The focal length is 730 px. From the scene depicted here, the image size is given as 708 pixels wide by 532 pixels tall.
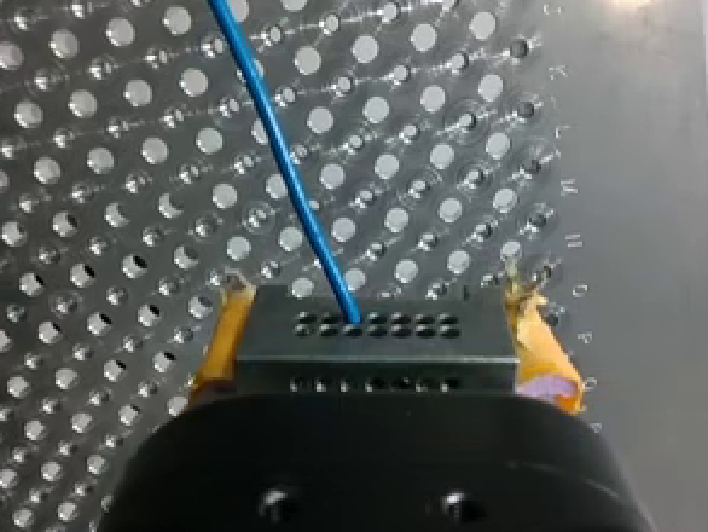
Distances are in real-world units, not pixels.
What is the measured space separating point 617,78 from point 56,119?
20.5cm

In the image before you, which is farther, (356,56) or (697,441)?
(697,441)

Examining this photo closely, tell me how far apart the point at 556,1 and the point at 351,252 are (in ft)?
0.391

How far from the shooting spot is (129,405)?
30.1 centimetres

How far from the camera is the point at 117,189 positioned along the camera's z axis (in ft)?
0.886

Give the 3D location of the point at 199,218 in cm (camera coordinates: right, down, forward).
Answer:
(-5.7, -1.7, 27.3)

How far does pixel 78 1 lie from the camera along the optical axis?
25.1 centimetres

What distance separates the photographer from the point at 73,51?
0.256 m

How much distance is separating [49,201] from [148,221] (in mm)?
36

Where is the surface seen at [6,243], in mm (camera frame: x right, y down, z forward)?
(-130, -8, 278)

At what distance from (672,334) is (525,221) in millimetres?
87

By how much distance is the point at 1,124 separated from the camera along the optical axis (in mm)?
264

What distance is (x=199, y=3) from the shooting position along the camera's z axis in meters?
0.250

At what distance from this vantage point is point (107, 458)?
12.12 inches

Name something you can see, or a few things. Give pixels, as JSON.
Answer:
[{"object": "black connector", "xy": [378, 342]}, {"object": "blue cable", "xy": [281, 146]}]

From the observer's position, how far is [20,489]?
31.2cm
